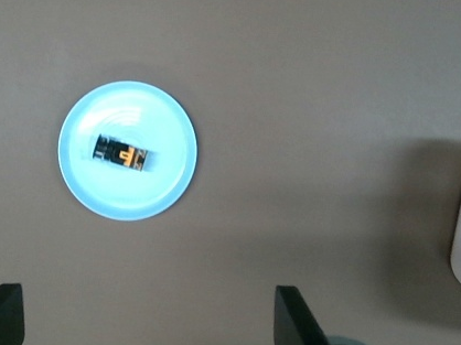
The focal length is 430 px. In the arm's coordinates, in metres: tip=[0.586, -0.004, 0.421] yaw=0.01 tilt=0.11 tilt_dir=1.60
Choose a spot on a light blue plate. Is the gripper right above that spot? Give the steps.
Light blue plate: pixel (133, 112)
Going straight down, the gripper lands at: (169, 202)
Gap right in the image ≈ -0.047 m
Gap up in the image ≈ 0.121 m
Image right, in the arm's axes = (cos(yaw), sin(yaw)) = (cos(0.01), sin(0.01)) = (1.000, 0.010)
Image up, in the arm's axes = (-sin(yaw), cos(yaw)) = (-0.010, 1.000)
Move = gap right × image right + gap up × image up = -0.047 × (1.000, 0.010) + 0.121 × (-0.010, 1.000) = (-0.048, 0.121) m
New position = tip + move = (0.586, -0.004) + (-0.048, 0.121) = (0.538, 0.117) m
Distance to move = √((-0.048)² + 0.121²) = 0.130 m
Lined up (within 0.02 m)? 0.130 ≥ 0.02, so no
